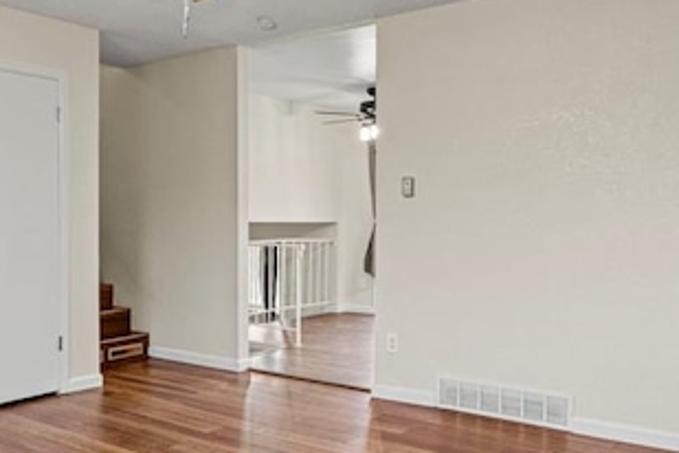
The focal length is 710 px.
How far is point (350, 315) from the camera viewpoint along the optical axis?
360 inches

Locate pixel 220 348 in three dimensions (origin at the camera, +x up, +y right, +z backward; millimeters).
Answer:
(-970, -958, -5622)

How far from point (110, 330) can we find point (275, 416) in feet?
7.17

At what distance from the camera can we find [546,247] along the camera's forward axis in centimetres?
419

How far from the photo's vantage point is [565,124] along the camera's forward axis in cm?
413

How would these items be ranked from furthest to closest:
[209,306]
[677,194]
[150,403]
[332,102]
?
[332,102]
[209,306]
[150,403]
[677,194]

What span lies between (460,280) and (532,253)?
48cm

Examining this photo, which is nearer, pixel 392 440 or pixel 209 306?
pixel 392 440

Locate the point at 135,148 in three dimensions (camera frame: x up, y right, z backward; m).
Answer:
(0.69, -1.82, -6.15)

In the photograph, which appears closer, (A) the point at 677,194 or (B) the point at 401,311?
(A) the point at 677,194

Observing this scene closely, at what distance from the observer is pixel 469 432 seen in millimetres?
4069

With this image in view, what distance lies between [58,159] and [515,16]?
3.07m

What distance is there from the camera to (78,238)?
191 inches

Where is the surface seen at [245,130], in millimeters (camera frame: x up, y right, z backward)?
(755, -757, -5550)

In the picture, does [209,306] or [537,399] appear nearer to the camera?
[537,399]

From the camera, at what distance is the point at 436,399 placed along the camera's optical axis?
4557mm

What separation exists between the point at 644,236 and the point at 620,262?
19 cm

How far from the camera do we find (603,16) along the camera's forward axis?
4004 mm

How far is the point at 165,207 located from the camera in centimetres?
595

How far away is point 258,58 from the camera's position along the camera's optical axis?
243 inches

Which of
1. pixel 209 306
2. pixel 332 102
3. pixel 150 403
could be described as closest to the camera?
pixel 150 403

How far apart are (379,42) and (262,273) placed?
146 inches

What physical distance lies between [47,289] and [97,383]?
31.7 inches
